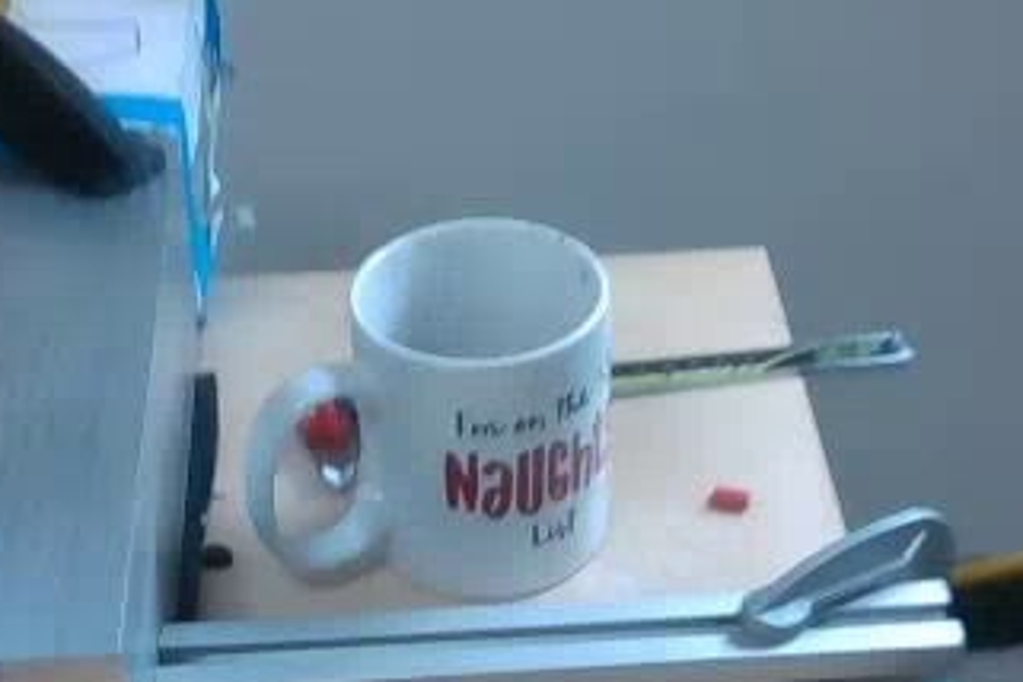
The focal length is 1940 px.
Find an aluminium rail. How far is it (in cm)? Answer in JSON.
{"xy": [559, 648], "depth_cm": 58.3}
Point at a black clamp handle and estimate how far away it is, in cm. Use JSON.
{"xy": [14, 90], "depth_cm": 69.5}
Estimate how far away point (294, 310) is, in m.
0.788
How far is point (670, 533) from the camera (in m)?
0.668
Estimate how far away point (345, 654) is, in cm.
58.6
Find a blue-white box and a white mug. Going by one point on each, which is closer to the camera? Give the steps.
Blue-white box: pixel (122, 7), depth ~ 81.0 cm
White mug: pixel (495, 422), depth ~ 59.7 cm
Depths: 59.7 < 81.0
Closer: white mug
